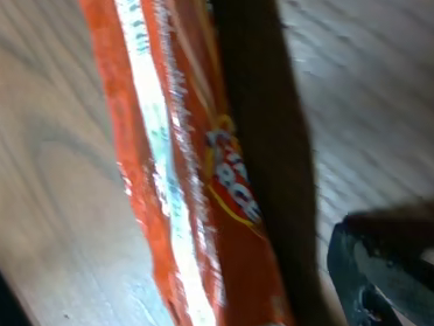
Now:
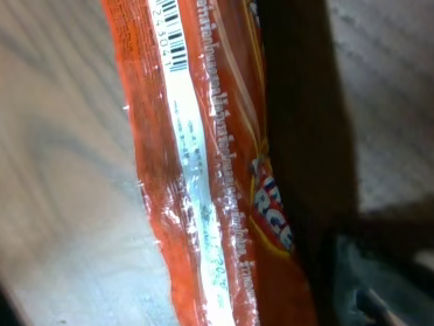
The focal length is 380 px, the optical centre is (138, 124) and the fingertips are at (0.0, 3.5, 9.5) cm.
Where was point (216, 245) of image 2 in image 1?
[182, 215]
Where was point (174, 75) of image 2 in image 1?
[139, 59]
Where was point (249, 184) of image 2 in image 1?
[206, 155]
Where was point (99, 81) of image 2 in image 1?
[87, 77]
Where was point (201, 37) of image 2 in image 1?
[158, 24]
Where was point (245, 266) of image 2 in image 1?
[208, 233]
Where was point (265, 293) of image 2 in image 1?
[227, 257]
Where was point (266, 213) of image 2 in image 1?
[230, 185]
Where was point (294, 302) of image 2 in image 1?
[260, 267]
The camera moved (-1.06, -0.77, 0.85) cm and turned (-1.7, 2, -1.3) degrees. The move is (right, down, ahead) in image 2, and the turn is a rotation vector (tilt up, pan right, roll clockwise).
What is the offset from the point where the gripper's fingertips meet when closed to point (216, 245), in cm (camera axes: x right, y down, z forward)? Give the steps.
In image 1: (182, 215)
Lens distortion: small
Without the rotation = (182, 215) rotated by (1.7, -2, 1.3) degrees = (166, 204)
Disparity in x = 166 - 216 = -50 px
Pixels from centre = 166 - 138 = 28 px
Depth = (focal length * move right - pixels from centre * move ahead) / disparity = (380 * (-1.06) - 28 * 0.85) / (-50) = (-402.8 - 23.8) / (-50) = -426.6 / (-50) = 8.5 cm
Right of the camera = (x - centre x) * depth / focal length = (216 - 138) * 8.5 / 380 = 1.7 cm
Down from the camera = (y - centre y) * depth / focal length = (245 - 124) * 8.5 / 380 = 2.7 cm
From the fingertips = (right, down, depth) - fingertips = (1.7, 2.7, 8.5) - (0.0, 3.5, 9.5) = (1.7, -0.8, -1.0) cm
Between the fingers? maybe
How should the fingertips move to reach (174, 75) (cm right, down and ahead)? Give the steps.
In image 1: (139, 59)
Lens distortion: small
Without the rotation = (139, 59) rotated by (1.7, -2, 1.3) degrees = (127, 47)
Disparity in x = 127 - 174 = -47 px
Pixels from centre = 127 - 138 = -11 px
Depth = (focal length * move right - pixels from centre * move ahead) / disparity = (380 * (-1.06) - (-11) * 0.85) / (-47) = (-402.8 - (-9.35)) / (-47) = -393.45 / (-47) = 8.4 cm
Right of the camera = (x - centre x) * depth / focal length = (174 - 138) * 8.4 / 380 = 0.8 cm
Down from the camera = (y - centre y) * depth / focal length = (75 - 124) * 8.4 / 380 = -1.1 cm
From the fingertips = (right, down, depth) - fingertips = (0.8, -1.1, 8.4) - (0.0, 3.5, 9.5) = (0.8, -4.6, -1.1) cm
Between the fingers? no
